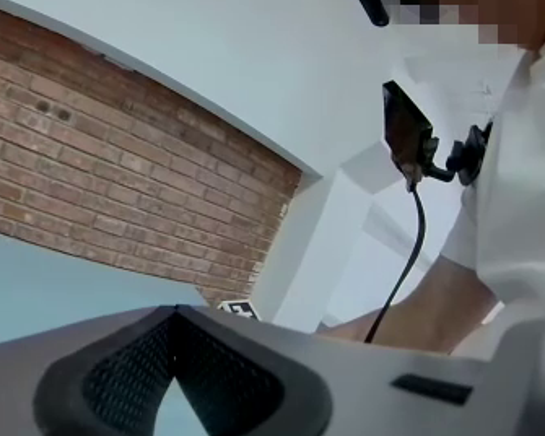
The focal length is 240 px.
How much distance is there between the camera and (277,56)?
0.824m

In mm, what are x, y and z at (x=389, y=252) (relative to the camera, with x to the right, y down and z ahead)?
(1075, 321, 2357)

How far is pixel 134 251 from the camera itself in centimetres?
79.9

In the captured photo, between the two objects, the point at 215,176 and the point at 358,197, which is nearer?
the point at 215,176

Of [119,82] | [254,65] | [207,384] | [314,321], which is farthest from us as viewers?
[314,321]

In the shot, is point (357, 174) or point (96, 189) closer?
point (96, 189)

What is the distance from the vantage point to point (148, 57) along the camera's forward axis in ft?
1.746

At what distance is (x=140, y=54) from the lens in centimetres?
51.5

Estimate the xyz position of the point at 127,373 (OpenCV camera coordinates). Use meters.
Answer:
(-0.044, 0.055, 0.067)

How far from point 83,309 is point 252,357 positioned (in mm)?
616

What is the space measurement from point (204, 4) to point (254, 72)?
283 millimetres

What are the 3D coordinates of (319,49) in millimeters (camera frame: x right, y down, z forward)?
(247, -693, 958)

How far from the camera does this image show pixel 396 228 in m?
2.291

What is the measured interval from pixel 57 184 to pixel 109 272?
1.156 ft

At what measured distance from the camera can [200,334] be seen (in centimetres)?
9.0

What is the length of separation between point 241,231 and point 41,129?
0.895 m

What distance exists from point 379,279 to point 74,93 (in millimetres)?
2632

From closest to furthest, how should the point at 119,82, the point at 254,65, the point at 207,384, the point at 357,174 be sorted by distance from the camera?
1. the point at 207,384
2. the point at 119,82
3. the point at 254,65
4. the point at 357,174

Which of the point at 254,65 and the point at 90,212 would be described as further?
the point at 254,65

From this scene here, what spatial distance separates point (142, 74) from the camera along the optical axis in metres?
0.642

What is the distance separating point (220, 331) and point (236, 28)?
90.0 centimetres

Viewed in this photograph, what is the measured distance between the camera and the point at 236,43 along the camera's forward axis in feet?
2.305

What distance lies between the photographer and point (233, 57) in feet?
2.326
